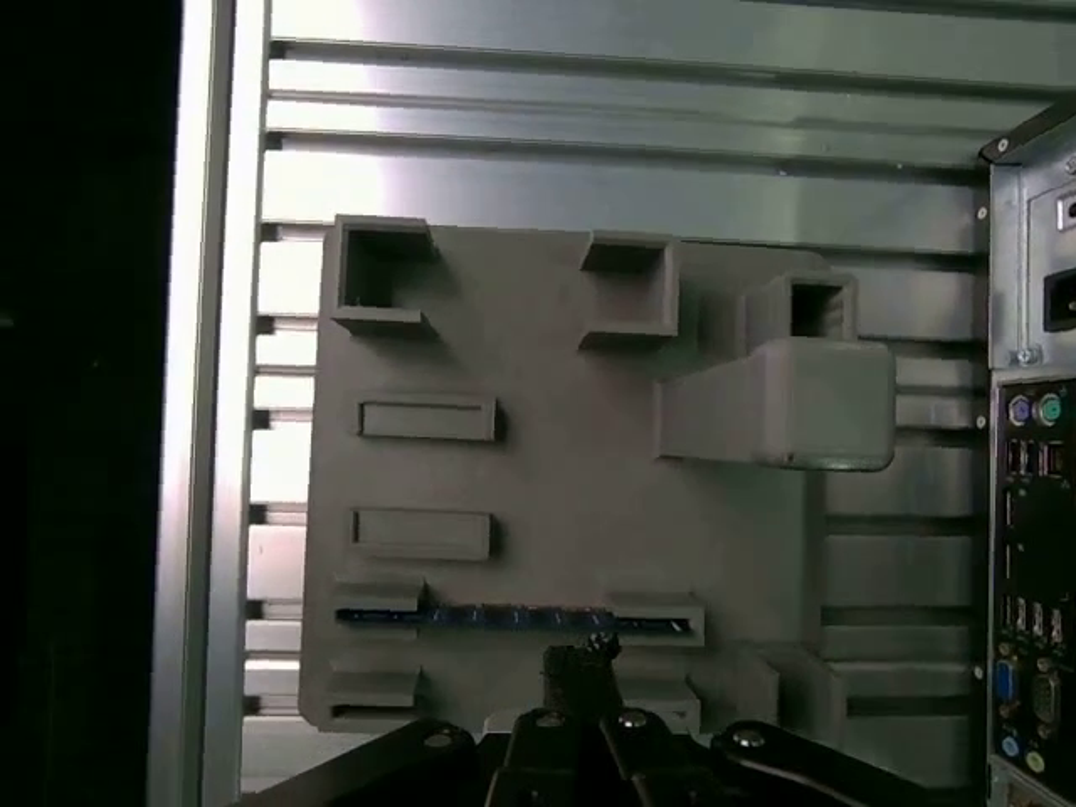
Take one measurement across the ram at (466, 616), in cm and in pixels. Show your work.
Actual size ≈ 13.6 cm
Endpoints: (335, 612), (689, 625)
Size in pixels = √((689 − 335)² + (625 − 612)²) = 354 px
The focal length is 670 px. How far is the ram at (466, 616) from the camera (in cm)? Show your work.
Depth = focal length × actual size ÷ size in pixels = 670 × 13.6 ÷ 354 = 25.7 cm
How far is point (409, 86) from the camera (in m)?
0.287
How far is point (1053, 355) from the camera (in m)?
0.271
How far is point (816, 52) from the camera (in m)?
0.297
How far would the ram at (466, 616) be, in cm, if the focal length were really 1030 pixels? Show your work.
Depth = focal length × actual size ÷ size in pixels = 1030 × 13.6 ÷ 354 = 39.6 cm
